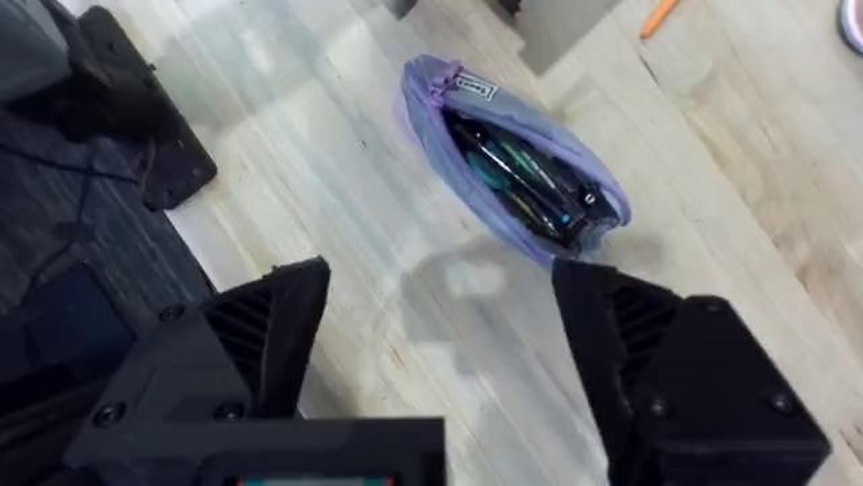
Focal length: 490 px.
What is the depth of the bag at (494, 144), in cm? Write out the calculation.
Actual size ≈ 21.0 cm
Edge pixels: (411, 61), (595, 245)
Apparent size = √((595 - 411)² + (245 - 61)²) = 260 px
Distance from the camera = focal length · actual size / apparent size = 490 · 21.0 / 260 = 39.6 cm
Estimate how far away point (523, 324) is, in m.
0.456
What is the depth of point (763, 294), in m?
0.430
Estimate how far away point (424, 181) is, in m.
0.460
